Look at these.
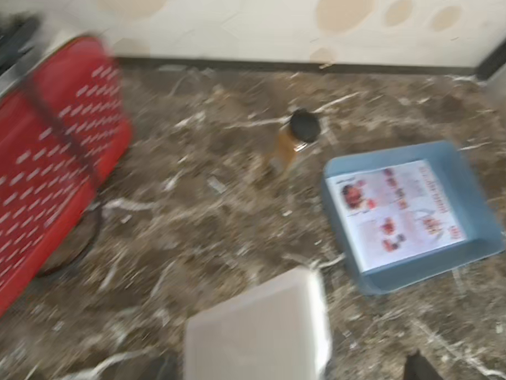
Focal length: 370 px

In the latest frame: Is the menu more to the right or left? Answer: right
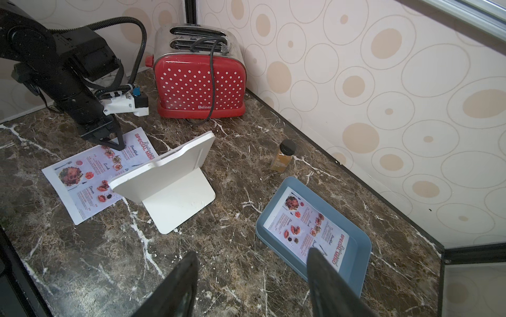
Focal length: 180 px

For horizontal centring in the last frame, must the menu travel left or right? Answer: right
